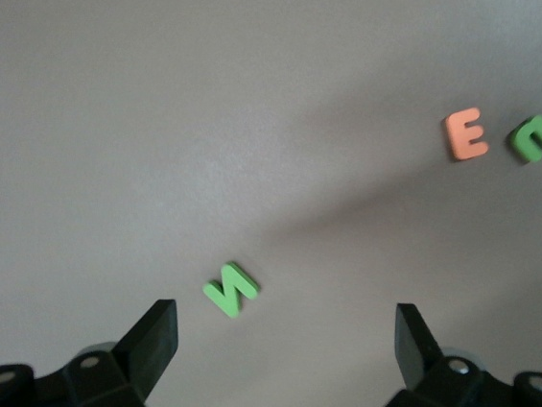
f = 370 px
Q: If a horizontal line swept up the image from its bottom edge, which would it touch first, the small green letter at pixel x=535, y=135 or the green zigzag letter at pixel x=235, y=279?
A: the green zigzag letter
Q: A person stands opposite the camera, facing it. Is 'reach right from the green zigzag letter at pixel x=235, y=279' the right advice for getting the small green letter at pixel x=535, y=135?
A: no
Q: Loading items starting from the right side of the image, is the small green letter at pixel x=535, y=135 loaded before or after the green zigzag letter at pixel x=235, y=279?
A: before
